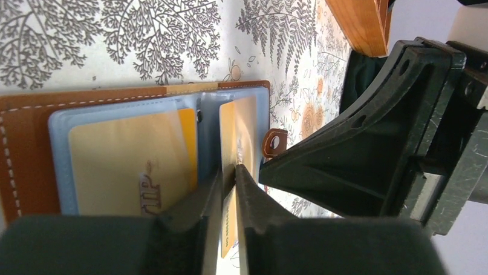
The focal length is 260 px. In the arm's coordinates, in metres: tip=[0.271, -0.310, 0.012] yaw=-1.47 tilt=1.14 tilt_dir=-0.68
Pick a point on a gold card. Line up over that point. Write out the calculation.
Gold card: at (134, 163)
Going straight down, the gripper lands at: (229, 168)
Gap right in the image ≈ -0.064 m
Gap up in the image ≈ 0.017 m
Image right, in the arm's axes = (cos(yaw), sin(yaw)) = (cos(-1.47), sin(-1.47)) = (0.101, -0.995)
Image up, in the arm's axes = (-sin(yaw), cos(yaw)) = (0.995, 0.101)
Move = gap right · image right + gap up · image up = -0.064 · (0.101, -0.995) + 0.017 · (0.995, 0.101) = (0.010, 0.065) m
Goal = tip + move = (0.271, -0.310) + (0.010, 0.065) = (0.281, -0.245) m
Distance to move = √(0.010² + 0.065²) = 0.066 m
Lined up already (within 0.02 m)? 0.066 ≥ 0.02, so no
